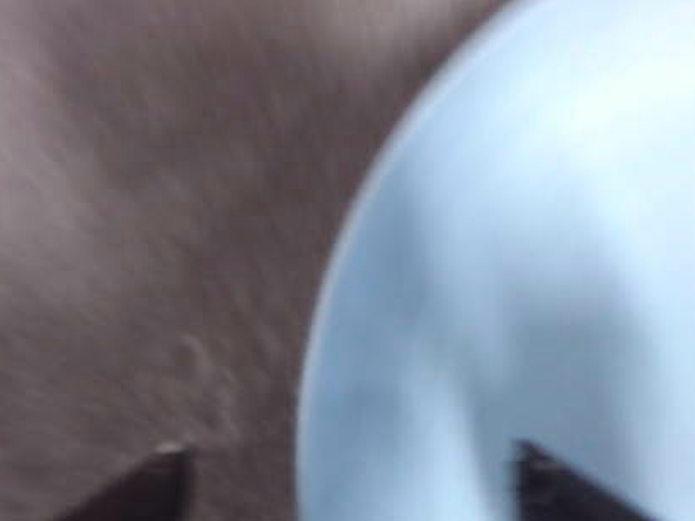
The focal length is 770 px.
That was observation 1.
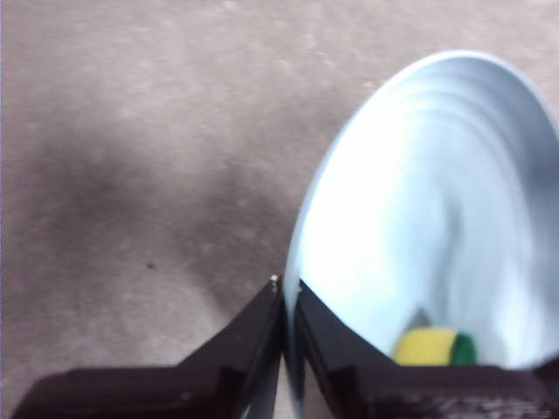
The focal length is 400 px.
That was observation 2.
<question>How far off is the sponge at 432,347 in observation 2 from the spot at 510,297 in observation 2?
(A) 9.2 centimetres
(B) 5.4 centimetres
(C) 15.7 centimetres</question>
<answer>(B) 5.4 centimetres</answer>
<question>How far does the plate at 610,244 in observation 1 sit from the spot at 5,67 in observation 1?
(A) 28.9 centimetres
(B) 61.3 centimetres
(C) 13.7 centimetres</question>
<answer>(C) 13.7 centimetres</answer>
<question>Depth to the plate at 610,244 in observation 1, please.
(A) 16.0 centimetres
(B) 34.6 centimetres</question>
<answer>(A) 16.0 centimetres</answer>
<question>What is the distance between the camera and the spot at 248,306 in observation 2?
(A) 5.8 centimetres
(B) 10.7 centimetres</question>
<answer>(B) 10.7 centimetres</answer>
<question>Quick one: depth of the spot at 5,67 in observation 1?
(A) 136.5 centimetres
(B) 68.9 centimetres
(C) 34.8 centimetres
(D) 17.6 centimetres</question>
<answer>(D) 17.6 centimetres</answer>
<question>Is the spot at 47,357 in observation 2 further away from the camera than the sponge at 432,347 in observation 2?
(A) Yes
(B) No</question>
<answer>(A) Yes</answer>
